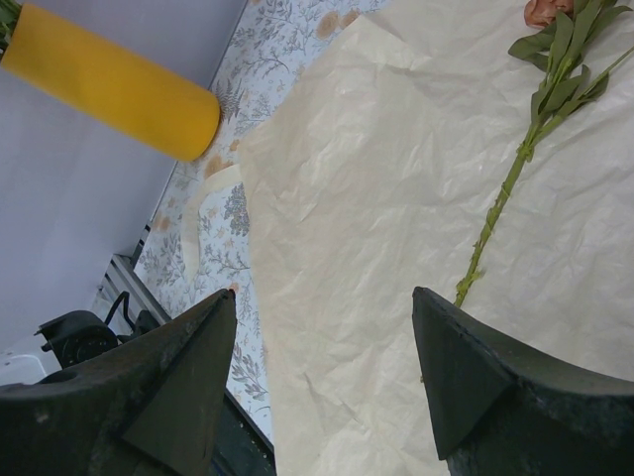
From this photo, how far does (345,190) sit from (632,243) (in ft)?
0.85

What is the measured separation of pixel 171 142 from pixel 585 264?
0.57 meters

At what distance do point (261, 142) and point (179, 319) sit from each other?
1.576 feet

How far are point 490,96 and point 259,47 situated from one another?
42.3 cm

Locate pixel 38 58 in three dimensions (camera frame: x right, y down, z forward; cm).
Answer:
(-33.3, -21.5, 51.6)

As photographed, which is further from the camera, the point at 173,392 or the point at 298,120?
the point at 298,120

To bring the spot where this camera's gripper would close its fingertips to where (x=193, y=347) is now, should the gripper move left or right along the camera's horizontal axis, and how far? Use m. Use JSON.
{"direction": "left", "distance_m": 0.032}

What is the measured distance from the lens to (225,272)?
0.57m

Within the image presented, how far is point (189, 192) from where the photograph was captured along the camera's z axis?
27.40 inches

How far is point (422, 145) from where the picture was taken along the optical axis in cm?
39.9

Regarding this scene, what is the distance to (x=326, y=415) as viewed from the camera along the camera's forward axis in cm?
39.6

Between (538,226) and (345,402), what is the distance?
0.729 feet

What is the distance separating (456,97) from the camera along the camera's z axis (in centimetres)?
38.6

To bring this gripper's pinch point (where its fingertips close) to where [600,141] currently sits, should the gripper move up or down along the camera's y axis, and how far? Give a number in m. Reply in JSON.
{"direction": "up", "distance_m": 0.088}

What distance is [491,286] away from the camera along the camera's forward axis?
32.5cm

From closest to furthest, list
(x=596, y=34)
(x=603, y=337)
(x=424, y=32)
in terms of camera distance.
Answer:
(x=603, y=337) < (x=596, y=34) < (x=424, y=32)

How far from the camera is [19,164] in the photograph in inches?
27.35

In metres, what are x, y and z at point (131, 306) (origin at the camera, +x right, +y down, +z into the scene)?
(-0.315, 0.117, 0.730)

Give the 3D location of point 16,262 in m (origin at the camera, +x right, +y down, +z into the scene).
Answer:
(-0.521, 0.042, 0.745)

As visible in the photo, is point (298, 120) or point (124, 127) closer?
point (298, 120)

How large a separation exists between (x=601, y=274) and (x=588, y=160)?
0.08 m

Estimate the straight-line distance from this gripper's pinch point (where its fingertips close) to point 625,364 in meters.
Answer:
0.22

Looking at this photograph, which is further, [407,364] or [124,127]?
[124,127]

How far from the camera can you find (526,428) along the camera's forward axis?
63 mm

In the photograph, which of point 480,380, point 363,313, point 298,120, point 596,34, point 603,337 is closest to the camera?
point 480,380

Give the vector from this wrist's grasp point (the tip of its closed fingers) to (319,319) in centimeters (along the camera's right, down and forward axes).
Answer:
(0.0, 6.3, 28.5)

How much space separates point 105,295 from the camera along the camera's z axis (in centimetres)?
82.3
